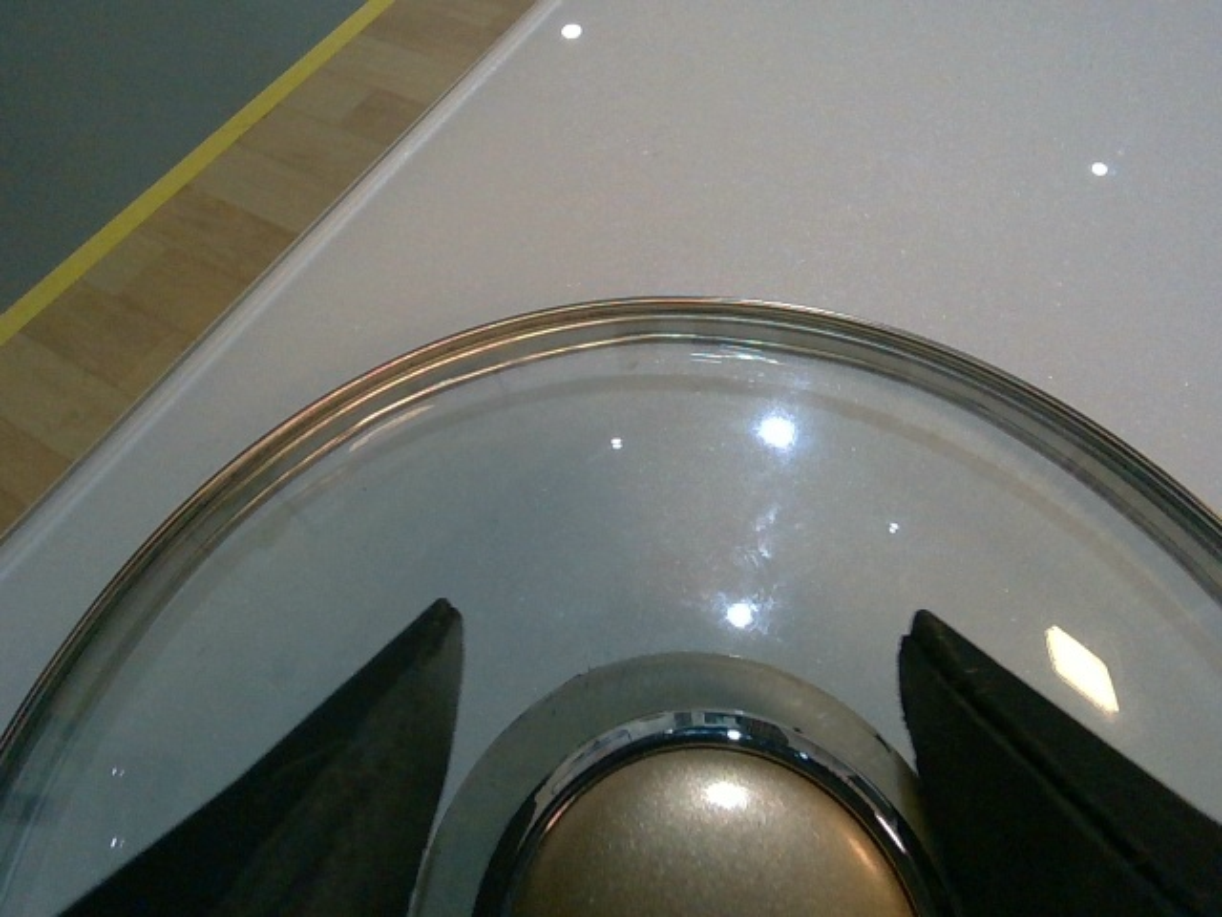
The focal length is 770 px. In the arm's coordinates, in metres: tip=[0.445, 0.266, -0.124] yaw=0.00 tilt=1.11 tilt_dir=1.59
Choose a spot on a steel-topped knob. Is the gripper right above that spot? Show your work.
Steel-topped knob: pixel (707, 841)
Going straight down, the gripper lands at: (662, 724)
Error right in the picture ~ 0.001 m
Error up in the picture ~ -0.028 m
Picture right, in the arm's axes = (cos(yaw), sin(yaw)) = (cos(0.00), sin(0.00)) = (1.000, 0.000)
Picture up, in the arm's axes = (-sin(yaw), cos(yaw)) = (0.000, 1.000)
Move = error right * picture right + error up * picture up = 0.001 * (1.000, 0.000) + (-0.028) * (0.000, 1.000) = (0.001, -0.028) m
Target = tip + move = (0.445, 0.266) + (0.001, -0.028) = (0.446, 0.238) m
Length of the move = sqrt(0.001**2 + (-0.028)**2) = 0.028 m
Lined up (within 0.02 m)? 0.028 >= 0.02, so no
